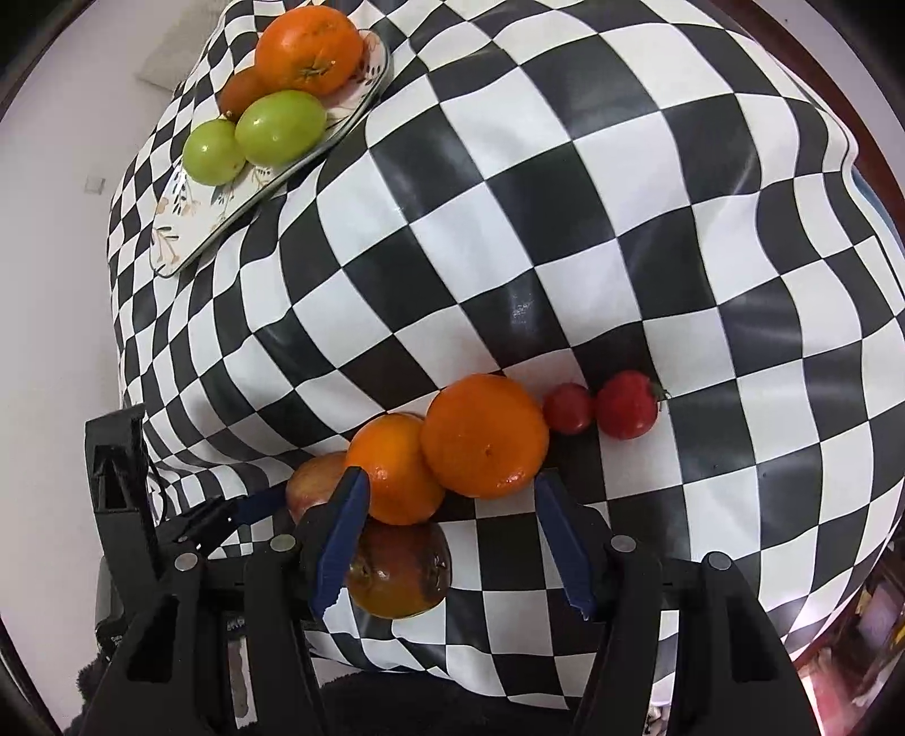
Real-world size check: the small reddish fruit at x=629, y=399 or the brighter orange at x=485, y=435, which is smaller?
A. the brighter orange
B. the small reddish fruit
B
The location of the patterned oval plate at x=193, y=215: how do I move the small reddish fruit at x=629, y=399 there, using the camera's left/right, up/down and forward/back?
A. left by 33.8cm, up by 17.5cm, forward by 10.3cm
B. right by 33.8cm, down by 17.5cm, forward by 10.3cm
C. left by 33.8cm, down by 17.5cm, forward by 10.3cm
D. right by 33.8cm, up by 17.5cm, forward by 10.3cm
A
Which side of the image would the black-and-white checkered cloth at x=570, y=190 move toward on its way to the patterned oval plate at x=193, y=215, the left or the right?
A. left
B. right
A
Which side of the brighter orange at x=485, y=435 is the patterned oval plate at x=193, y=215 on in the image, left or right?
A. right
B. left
B
